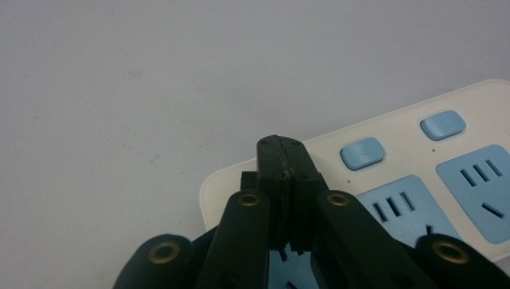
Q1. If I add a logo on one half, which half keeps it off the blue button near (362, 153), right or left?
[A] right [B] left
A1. B

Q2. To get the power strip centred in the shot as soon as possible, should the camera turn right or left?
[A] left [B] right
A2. B

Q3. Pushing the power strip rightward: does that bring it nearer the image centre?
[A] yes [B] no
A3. B

